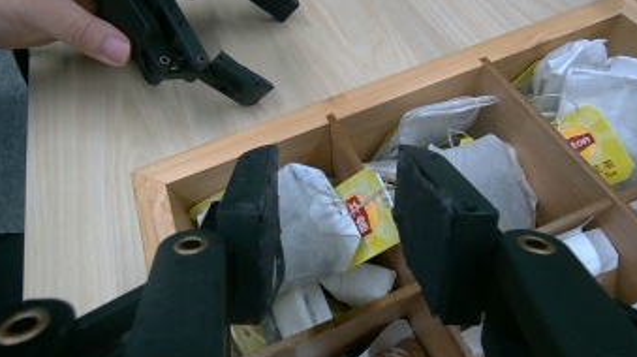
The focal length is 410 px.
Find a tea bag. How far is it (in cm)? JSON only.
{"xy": [320, 237], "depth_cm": 13.2}
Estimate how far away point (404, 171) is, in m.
0.093
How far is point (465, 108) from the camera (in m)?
0.163
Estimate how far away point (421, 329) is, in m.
0.139
